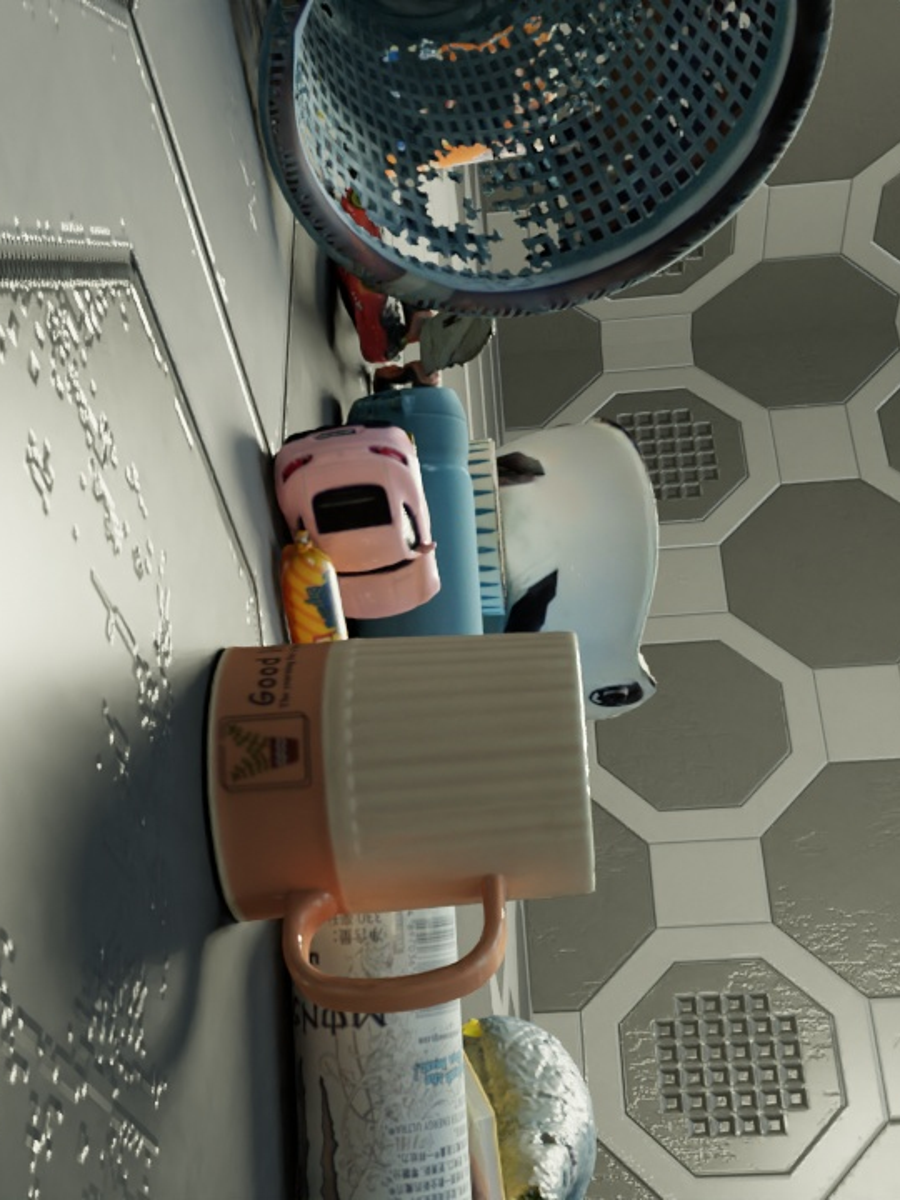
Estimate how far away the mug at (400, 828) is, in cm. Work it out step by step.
Edge pixels: (208, 816), (592, 819)
True size ≈ 11.3 cm
Size in the image = √((592 - 208)² + (819 - 816)²) = 384 px
Focal length ≈ 1530 px
Distance = focal length · true size / size in the image = 1530 · 11.3 / 384 = 45.0 cm
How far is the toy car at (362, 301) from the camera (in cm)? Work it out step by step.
Edge pixels: (341, 197), (392, 360)
True size ≈ 8.6 cm
Size in the image = √((392 - 341)² + (360 - 197)²) = 171 px
Distance = focal length · true size / size in the image = 1530 · 8.6 / 171 = 76.9 cm
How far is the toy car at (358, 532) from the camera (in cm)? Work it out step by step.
Edge pixels: (337, 425), (375, 620)
True size ≈ 7.6 cm
Size in the image = √((375 - 337)² + (620 - 425)²) = 199 px
Distance = focal length · true size / size in the image = 1530 · 7.6 / 199 = 58.4 cm
